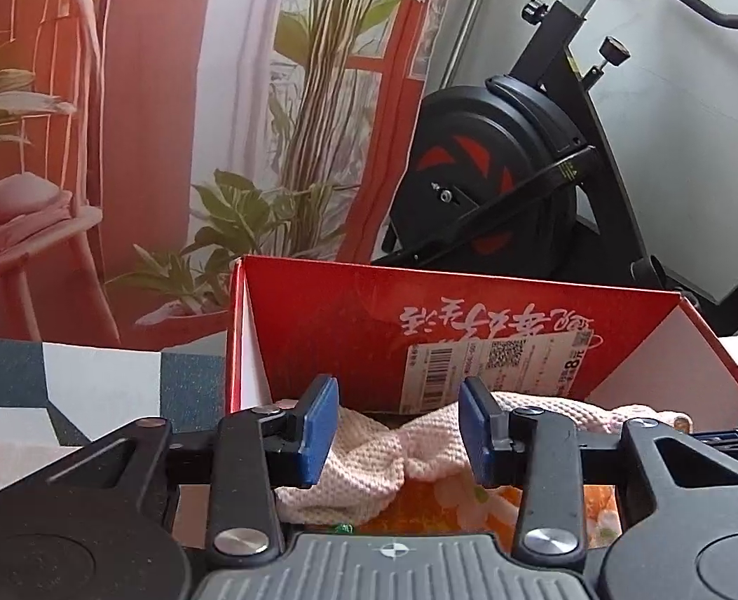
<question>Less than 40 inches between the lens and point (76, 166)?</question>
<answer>yes</answer>
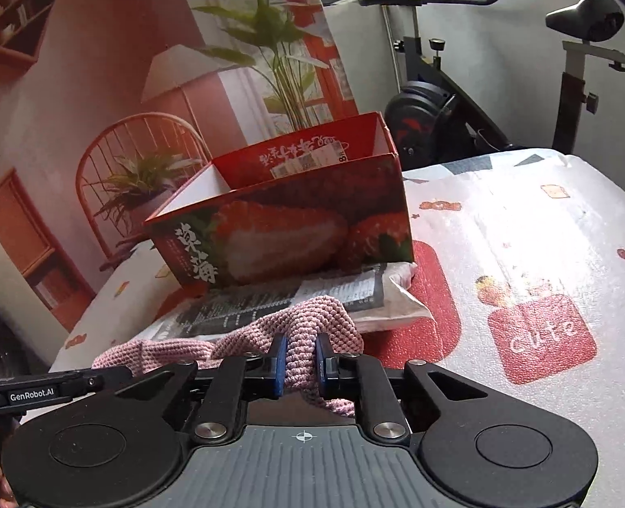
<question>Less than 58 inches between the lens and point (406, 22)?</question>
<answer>yes</answer>
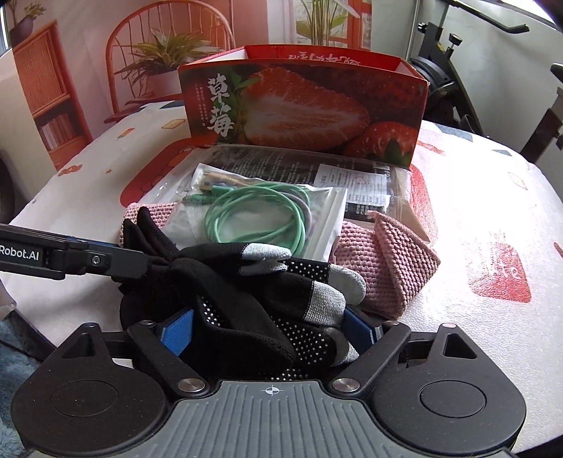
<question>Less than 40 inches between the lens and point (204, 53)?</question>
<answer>yes</answer>
